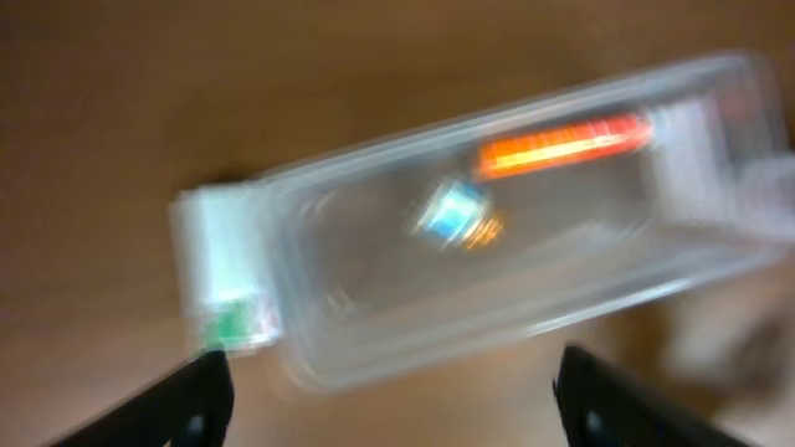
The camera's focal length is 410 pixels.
Input: Should the end effector go left or right so it's aligned with the container seen at column 481, row 230?
Output: right
Input: distance from camera to the container seen at column 481, row 230?
Output: roughly 33.9 cm
